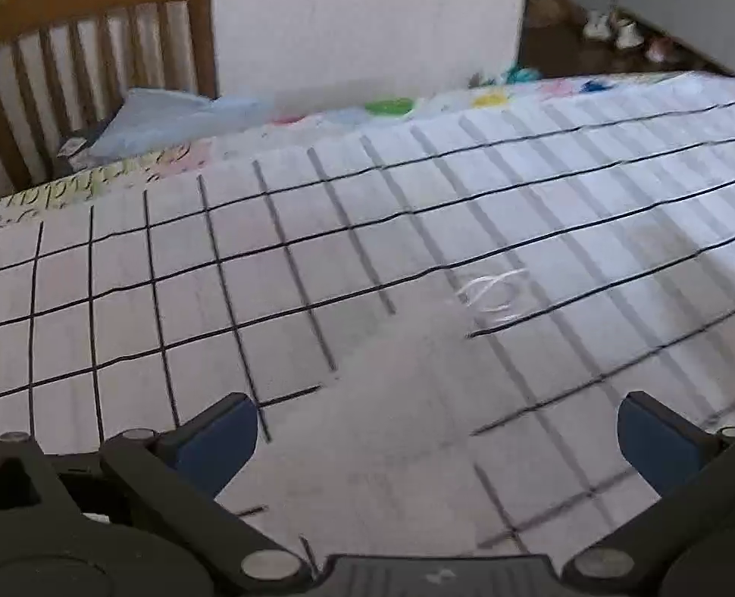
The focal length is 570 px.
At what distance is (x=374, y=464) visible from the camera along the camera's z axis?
0.755ft

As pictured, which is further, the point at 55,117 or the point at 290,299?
the point at 55,117

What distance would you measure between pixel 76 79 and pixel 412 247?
32.28 inches

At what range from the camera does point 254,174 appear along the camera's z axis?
358 mm

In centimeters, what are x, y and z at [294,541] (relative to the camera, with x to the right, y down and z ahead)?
(-3.1, 9.5, 20.8)

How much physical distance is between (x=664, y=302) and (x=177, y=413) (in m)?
0.258

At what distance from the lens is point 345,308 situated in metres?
0.286

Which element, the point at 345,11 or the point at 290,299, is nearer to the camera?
the point at 290,299

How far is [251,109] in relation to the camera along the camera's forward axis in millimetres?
873

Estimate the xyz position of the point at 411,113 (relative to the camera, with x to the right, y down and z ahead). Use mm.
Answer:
(31, -139, 409)

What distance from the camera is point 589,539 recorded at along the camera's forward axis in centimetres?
20.2

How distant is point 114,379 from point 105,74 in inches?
30.84

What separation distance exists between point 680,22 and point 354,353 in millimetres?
2399

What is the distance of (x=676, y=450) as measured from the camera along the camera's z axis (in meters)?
0.099

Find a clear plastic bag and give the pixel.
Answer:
(414,364)

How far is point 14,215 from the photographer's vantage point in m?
0.340

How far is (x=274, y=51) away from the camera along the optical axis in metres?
1.022

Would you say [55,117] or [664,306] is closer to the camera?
[664,306]
